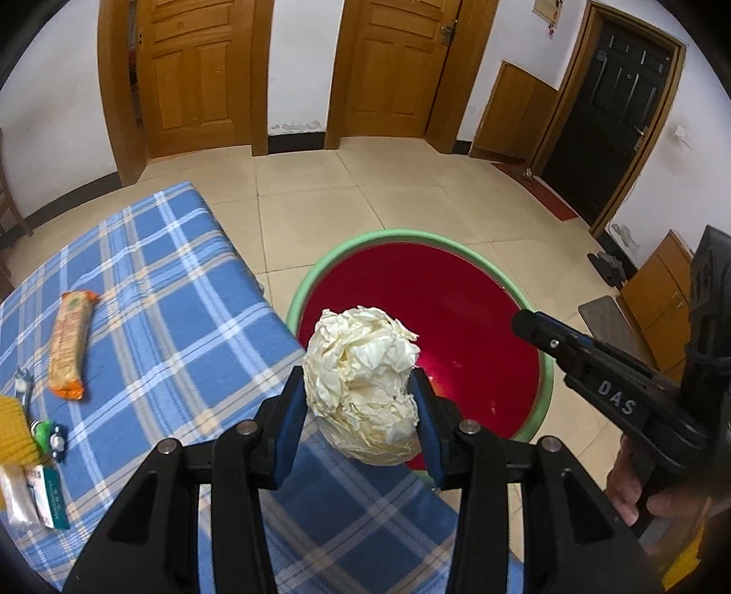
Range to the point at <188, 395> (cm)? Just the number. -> 14.8
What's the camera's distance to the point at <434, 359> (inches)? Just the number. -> 17.7
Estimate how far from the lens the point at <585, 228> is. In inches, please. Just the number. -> 67.3
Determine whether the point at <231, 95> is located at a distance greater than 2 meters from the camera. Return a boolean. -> false
